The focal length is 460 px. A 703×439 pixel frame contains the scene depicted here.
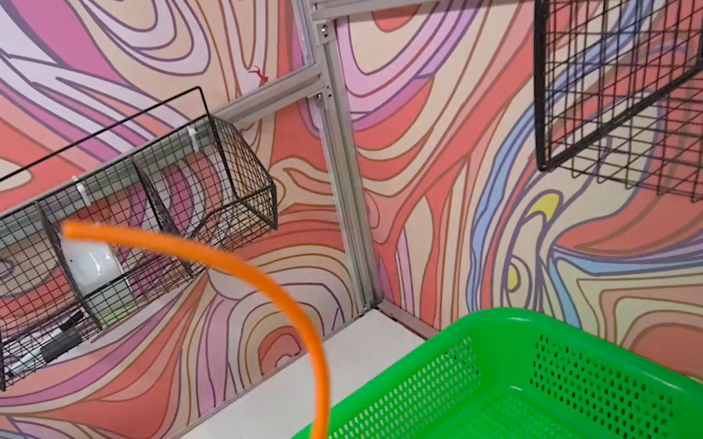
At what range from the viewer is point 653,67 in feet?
1.435

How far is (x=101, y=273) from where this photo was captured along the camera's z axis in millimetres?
430

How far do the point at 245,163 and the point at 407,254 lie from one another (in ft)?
0.951

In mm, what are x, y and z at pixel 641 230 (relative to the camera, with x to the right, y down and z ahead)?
(248, 14, 490)

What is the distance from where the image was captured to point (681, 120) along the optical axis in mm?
440

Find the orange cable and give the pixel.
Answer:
(321,386)

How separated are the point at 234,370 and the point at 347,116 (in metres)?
0.425

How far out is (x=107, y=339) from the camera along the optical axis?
0.601 metres

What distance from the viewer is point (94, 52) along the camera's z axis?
1.704ft

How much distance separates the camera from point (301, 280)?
789 millimetres

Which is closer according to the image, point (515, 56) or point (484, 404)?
point (515, 56)

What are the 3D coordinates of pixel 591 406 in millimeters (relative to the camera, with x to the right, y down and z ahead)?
(251, 194, 562)

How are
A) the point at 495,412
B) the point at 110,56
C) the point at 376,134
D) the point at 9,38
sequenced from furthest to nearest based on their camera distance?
1. the point at 376,134
2. the point at 495,412
3. the point at 110,56
4. the point at 9,38

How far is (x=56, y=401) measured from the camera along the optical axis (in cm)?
57.2

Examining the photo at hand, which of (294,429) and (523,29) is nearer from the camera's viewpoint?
(523,29)

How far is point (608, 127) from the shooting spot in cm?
32.0

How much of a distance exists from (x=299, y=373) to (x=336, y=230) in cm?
23.6

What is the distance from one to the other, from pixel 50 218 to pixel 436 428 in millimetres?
530
